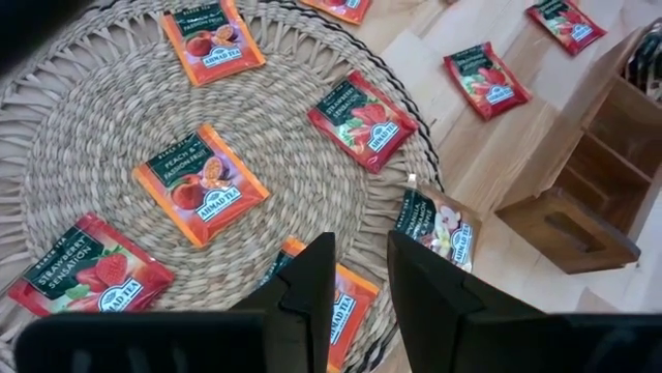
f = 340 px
depth at the spot at pixel (213, 244): 235 millimeters.
camera depth of the spot at pixel (178, 306): 220 millimeters.
direct distance the spot at pixel (607, 226)–the spot at pixel (213, 244): 267 millimeters.
more distant: the spot at pixel (485, 112) or the spot at pixel (565, 46): The spot at pixel (565, 46).
camera-to-spot at pixel (86, 130) distance: 251 millimeters.
proximity winner the spot at pixel (607, 226) vs the spot at pixel (182, 41): The spot at pixel (607, 226).
measured distance the spot at pixel (485, 112) to the spot at pixel (86, 130): 336 millimeters.
